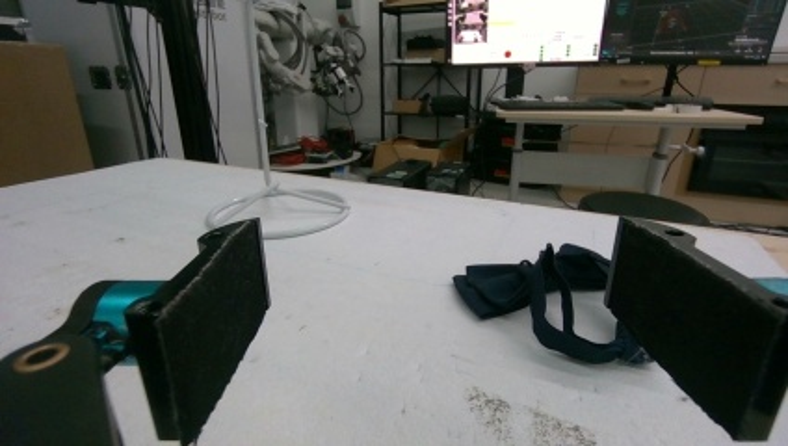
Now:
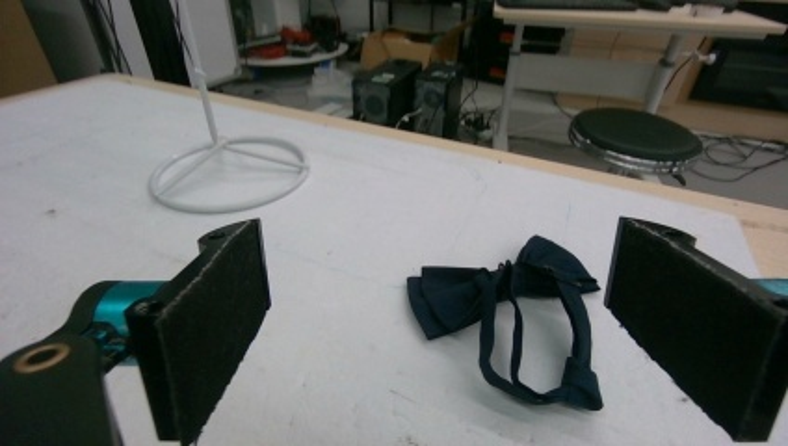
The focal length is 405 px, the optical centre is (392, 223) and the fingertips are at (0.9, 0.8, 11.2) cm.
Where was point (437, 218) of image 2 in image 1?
[473, 239]
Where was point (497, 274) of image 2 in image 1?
[539, 260]
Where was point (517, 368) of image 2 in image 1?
[571, 325]
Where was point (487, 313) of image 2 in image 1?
[536, 287]
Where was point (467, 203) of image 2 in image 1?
[498, 229]
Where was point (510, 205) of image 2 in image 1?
[538, 230]
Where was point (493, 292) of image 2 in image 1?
[539, 270]
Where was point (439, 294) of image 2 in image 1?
[486, 282]
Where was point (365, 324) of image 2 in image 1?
[418, 310]
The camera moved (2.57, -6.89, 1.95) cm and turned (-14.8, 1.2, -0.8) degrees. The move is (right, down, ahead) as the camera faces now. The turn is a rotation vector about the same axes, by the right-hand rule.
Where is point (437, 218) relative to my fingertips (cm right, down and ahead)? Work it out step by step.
In image 1: (473, 239)
Lens distortion: small
Without the rotation = (473, 239) rotated by (14.8, -1.2, 0.8) degrees = (466, 134)
Disparity in y = 134 - 218 = -84 px
Pixels from centre = 134 - 223 = -89 px
Depth = (focal length * move down - pixels from centre * move ahead) / disparity = (405 * (-6.89) - (-89) * 1.95) / (-84) = (-2790.45 - (-173.55)) / (-84) = -2616.9 / (-84) = 31.2 cm
Right of the camera = (x - centre x) * depth / focal length = (437 - 392) * 31.2 / 405 = 3.5 cm
Down from the camera = (y - centre y) * depth / focal length = (218 - 223) * 31.2 / 405 = -0.4 cm
From the fingertips = (right, down, depth) - fingertips = (3.5, -0.4, 31.2) - (0.9, 0.8, 11.2) = (2.6, -1.2, 20.0) cm
If I closed now, would that point be between the fingertips? no
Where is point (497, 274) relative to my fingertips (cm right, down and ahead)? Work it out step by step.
In image 1: (539, 260)
Lens distortion: small
Without the rotation = (539, 260) rotated by (14.8, -1.2, 0.8) degrees = (531, 157)
Disparity in y = 157 - 274 = -117 px
Pixels from centre = 157 - 223 = -66 px
Depth = (focal length * move down - pixels from centre * move ahead) / disparity = (405 * (-6.89) - (-66) * 1.95) / (-117) = (-2790.45 - (-128.7)) / (-117) = -2661.75 / (-117) = 22.8 cm
Right of the camera = (x - centre x) * depth / focal length = (497 - 392) * 22.8 / 405 = 5.9 cm
Down from the camera = (y - centre y) * depth / focal length = (274 - 223) * 22.8 / 405 = 2.9 cm
From the fingertips = (right, down, depth) - fingertips = (5.9, 2.9, 22.8) - (0.9, 0.8, 11.2) = (5.0, 2.1, 11.6) cm
If I closed now, would that point be between the fingertips? no
